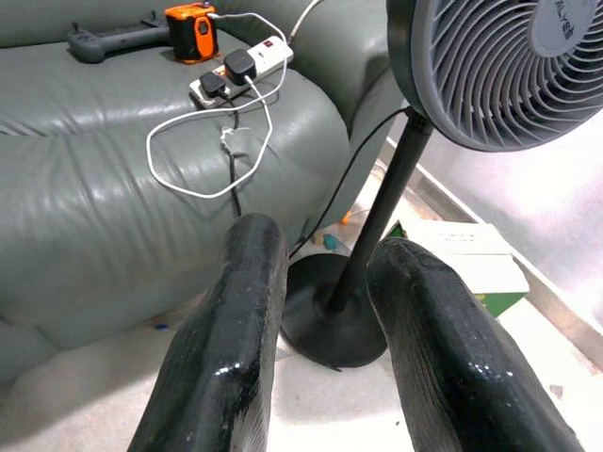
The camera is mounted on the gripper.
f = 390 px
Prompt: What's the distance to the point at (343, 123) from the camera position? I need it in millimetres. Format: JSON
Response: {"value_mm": 636}

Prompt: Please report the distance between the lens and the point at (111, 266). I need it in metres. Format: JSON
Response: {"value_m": 0.482}

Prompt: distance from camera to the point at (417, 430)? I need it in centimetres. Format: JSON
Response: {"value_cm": 7.1}

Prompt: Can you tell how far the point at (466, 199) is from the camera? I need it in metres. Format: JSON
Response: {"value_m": 1.080}

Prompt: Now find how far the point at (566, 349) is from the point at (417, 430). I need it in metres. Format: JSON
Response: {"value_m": 1.109}

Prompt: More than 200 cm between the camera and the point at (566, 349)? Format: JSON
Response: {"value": false}

